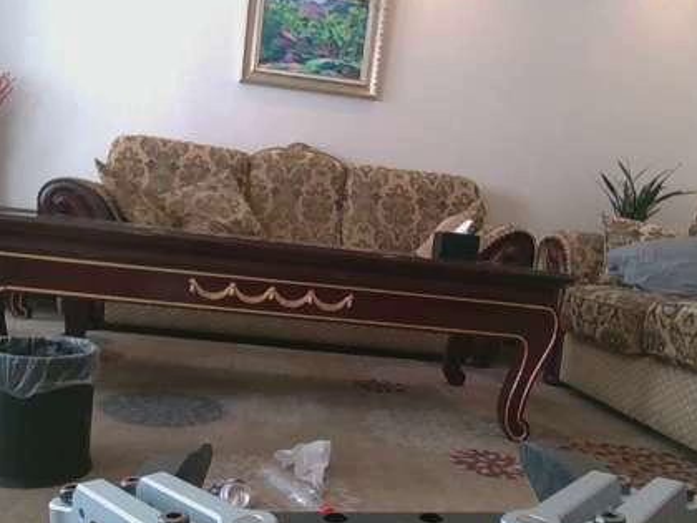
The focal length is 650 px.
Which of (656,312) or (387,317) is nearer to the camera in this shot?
(387,317)

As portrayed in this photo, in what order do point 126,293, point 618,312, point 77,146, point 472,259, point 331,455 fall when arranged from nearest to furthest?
1. point 331,455
2. point 126,293
3. point 472,259
4. point 618,312
5. point 77,146

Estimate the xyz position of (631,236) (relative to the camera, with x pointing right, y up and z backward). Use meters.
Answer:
(1.149, 0.098, -2.670)

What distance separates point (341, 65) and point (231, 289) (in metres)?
2.390

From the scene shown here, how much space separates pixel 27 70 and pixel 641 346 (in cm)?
343.4

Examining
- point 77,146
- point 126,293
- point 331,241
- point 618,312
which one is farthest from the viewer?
point 77,146

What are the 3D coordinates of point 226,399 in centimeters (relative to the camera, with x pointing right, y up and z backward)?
(-38.2, -43.2, -200.2)

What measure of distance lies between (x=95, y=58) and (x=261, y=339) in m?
1.953

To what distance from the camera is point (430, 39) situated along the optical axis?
12.746ft

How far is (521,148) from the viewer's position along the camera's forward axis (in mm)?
3975

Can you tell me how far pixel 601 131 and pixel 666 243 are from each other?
69.48 inches

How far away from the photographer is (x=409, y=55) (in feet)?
12.728

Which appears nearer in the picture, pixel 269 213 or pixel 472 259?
pixel 472 259

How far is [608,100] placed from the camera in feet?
13.160

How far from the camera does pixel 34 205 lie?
3557 millimetres

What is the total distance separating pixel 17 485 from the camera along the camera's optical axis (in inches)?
47.49

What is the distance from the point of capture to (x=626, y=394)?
2216mm

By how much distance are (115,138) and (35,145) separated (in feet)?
1.472

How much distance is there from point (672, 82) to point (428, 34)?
1532 millimetres

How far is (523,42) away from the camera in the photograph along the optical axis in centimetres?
394.1

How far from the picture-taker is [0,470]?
1.204 meters

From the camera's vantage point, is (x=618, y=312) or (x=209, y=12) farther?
(x=209, y=12)

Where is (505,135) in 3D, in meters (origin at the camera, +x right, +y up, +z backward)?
(0.934, 0.748, -3.961)
